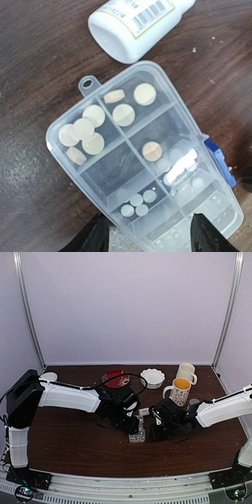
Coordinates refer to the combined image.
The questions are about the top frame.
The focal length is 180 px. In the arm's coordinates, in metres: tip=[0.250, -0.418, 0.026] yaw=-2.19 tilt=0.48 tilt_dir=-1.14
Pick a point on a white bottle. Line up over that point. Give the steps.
White bottle: pixel (133, 23)
Going straight down, the gripper lands at: (146, 215)
Offset right in the image ≈ -0.014 m
Offset up in the image ≈ 0.099 m
Image right, in the arm's axes = (cos(yaw), sin(yaw)) = (cos(-2.19), sin(-2.19)) = (-0.580, -0.814)
Image up, in the arm's axes = (-sin(yaw), cos(yaw)) = (0.814, -0.580)
Move = offset right × image right + offset up × image up = -0.014 × (-0.580, -0.814) + 0.099 × (0.814, -0.580) = (0.089, -0.046) m
Target = tip + move = (0.250, -0.418) + (0.089, -0.046) = (0.339, -0.464) m
Length of the move = √(0.089² + (-0.046)²) = 0.100 m
Lined up already (within 0.02 m)? 0.100 ≥ 0.02, so no
